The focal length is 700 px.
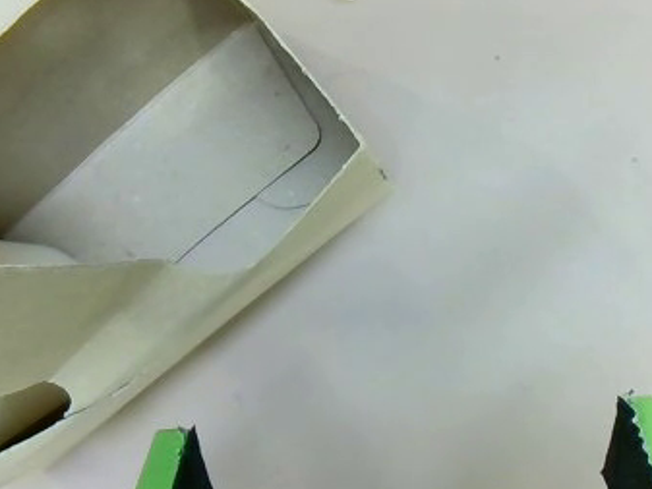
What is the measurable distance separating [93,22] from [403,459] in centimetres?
17.4

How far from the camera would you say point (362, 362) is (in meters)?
0.239

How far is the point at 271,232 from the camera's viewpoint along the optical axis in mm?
248

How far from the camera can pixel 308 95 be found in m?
0.248

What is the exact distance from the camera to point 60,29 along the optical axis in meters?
0.187

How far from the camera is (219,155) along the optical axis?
0.254 m

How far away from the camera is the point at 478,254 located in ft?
0.766

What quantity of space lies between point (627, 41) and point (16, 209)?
238mm

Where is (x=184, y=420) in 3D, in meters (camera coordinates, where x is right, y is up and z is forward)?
(-0.053, -0.065, 0.250)

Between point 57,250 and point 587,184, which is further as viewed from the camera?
point 57,250

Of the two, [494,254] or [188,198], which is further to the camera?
[188,198]

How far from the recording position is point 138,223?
0.850ft

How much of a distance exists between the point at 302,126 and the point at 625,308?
0.425 ft

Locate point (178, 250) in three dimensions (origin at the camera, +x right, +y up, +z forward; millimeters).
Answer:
(-54, -2, 255)

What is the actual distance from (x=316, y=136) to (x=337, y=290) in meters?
0.055

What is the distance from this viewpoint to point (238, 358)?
0.813 feet

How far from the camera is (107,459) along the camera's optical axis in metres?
0.256

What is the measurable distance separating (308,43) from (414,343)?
0.114 m

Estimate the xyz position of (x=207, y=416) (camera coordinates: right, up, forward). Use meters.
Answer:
(-0.043, -0.062, 0.249)

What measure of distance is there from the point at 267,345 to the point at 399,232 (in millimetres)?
61
